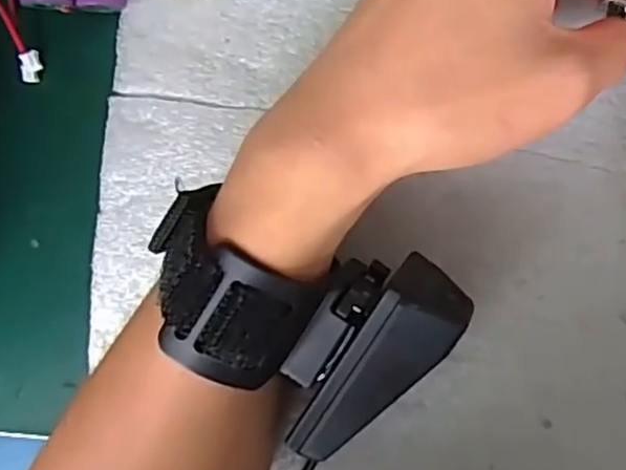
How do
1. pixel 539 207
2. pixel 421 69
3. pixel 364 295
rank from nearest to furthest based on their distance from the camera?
pixel 421 69 < pixel 364 295 < pixel 539 207

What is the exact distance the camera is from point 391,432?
0.810 ft

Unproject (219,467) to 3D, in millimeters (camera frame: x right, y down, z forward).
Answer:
(-26, 68, 215)

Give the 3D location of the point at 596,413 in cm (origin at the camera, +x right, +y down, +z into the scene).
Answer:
(10.0, 6.2, 22.8)

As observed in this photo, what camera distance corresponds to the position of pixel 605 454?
8.99 inches

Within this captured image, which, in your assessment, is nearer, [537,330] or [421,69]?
[421,69]

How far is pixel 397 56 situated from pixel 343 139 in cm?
2.6

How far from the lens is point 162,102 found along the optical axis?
260 millimetres

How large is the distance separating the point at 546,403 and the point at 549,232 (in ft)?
0.196

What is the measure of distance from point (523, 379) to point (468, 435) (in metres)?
0.028

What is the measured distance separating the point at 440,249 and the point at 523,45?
0.097m

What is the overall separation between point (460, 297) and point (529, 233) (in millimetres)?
41

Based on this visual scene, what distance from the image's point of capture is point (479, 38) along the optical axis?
156mm

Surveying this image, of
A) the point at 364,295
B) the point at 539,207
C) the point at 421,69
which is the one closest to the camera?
the point at 421,69

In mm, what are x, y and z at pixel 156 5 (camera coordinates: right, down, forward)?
(-61, -92, 260)

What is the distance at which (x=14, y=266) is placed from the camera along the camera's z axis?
11.62 inches

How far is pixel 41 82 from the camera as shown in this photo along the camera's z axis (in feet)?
0.932

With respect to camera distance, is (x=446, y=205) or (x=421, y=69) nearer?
(x=421, y=69)

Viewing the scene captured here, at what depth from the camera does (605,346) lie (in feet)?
0.743

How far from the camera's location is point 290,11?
0.811 feet

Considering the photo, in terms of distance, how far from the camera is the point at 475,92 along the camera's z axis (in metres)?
0.161

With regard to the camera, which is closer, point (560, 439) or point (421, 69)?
point (421, 69)

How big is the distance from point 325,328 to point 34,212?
14.9 centimetres
